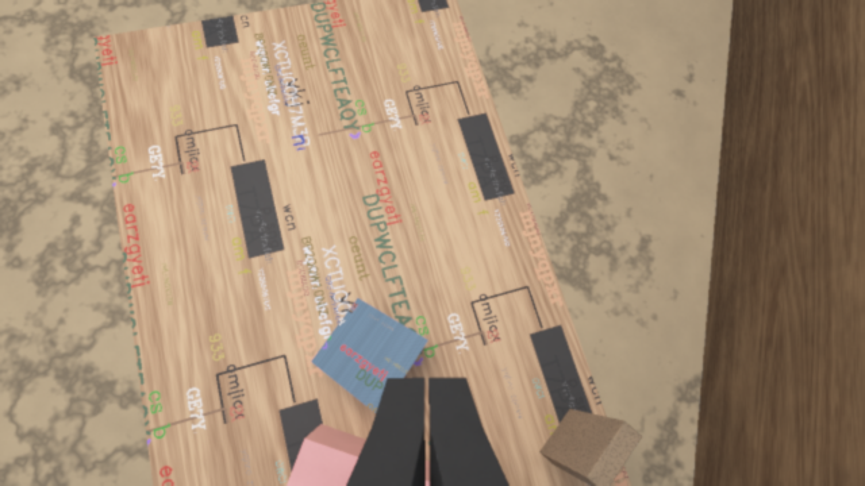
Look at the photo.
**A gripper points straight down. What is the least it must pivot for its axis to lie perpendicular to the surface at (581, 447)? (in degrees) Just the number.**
90

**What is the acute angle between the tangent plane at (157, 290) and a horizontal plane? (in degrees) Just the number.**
0

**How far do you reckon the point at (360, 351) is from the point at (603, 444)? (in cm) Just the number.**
18.9

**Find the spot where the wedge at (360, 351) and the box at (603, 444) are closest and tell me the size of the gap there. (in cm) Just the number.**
12.9

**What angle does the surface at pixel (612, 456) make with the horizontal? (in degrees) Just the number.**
1

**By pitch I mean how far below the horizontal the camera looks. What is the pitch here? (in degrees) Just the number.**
74

